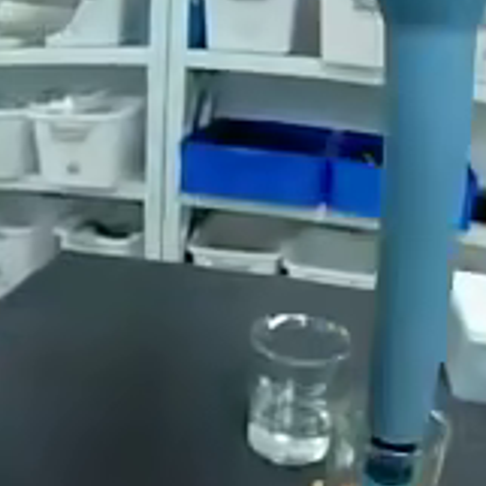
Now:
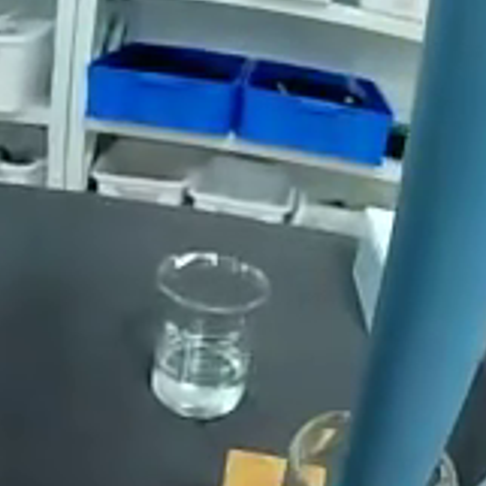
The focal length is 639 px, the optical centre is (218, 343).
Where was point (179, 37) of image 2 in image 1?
[267, 111]
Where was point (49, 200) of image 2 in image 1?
[145, 269]
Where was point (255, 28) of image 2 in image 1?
[339, 100]
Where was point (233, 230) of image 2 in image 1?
[325, 296]
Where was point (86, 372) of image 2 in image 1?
[185, 426]
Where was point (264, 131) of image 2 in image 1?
[353, 201]
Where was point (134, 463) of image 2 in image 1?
out of view
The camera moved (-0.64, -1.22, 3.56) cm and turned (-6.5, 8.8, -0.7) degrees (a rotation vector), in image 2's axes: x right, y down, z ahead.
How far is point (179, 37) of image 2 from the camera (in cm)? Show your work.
In image 1: (267, 111)
Lens distortion: too large to triangulate
Estimated depth ≈ 207.2 cm
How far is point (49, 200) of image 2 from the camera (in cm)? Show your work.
In image 1: (145, 269)
Lens distortion: too large to triangulate
Estimated depth ≈ 63.4 cm
